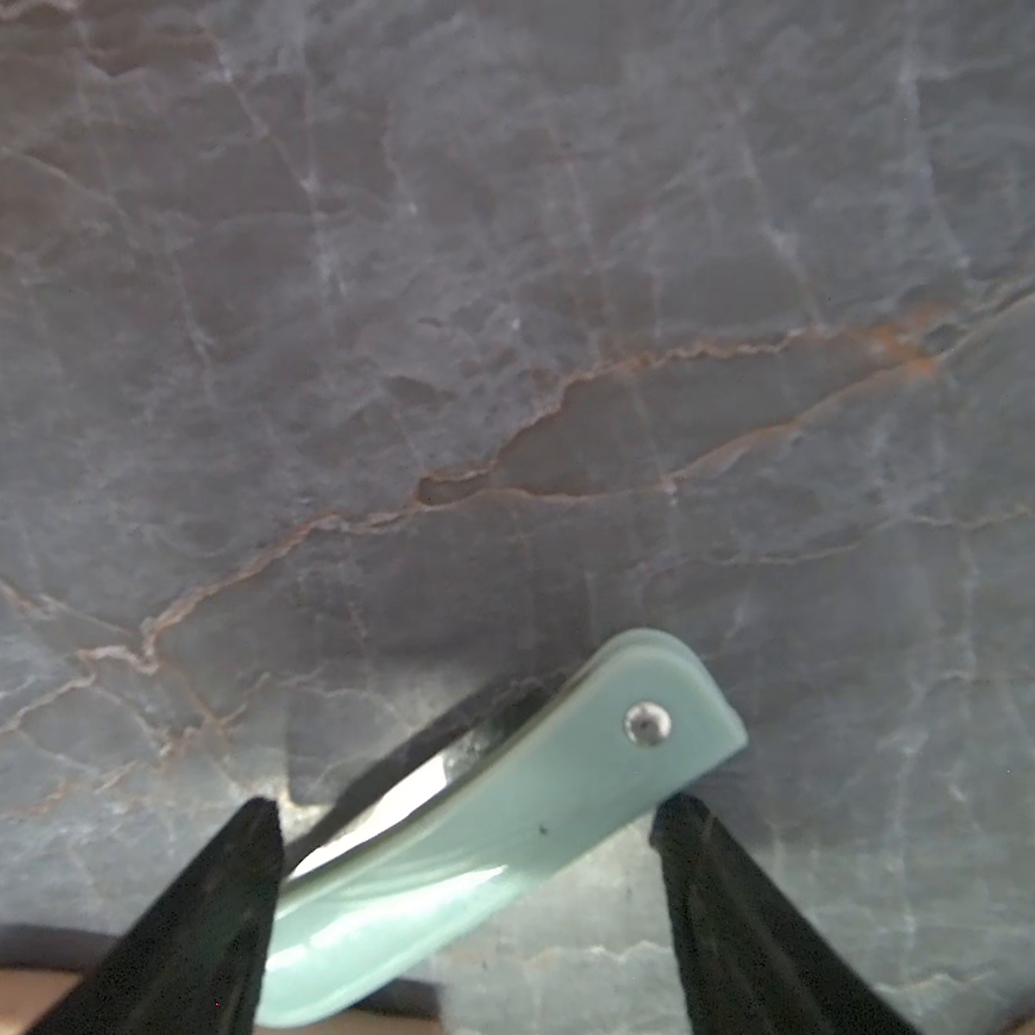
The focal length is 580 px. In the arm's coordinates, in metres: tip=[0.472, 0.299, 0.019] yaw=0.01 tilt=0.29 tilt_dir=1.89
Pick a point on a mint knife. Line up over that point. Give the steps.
Mint knife: pixel (528, 780)
Where the gripper would land: (465, 838)
Gap right in the picture ≈ 0.010 m
Gap up in the picture ≈ 0.013 m
Picture right, in the arm's axes = (cos(yaw), sin(yaw)) = (cos(0.01), sin(0.01)) = (1.000, 0.010)
Picture up, in the arm's axes = (-sin(yaw), cos(yaw)) = (-0.010, 1.000)
Move = gap right * picture right + gap up * picture up = 0.010 * (1.000, 0.010) + 0.013 * (-0.010, 1.000) = (0.010, 0.013) m
New position = tip + move = (0.472, 0.299) + (0.010, 0.013) = (0.482, 0.312) m
Distance to move = sqrt(0.010^2 + 0.013^2) = 0.016 m
Lined up to begin with (within 0.02 m)? 0.016 < 0.02, so yes
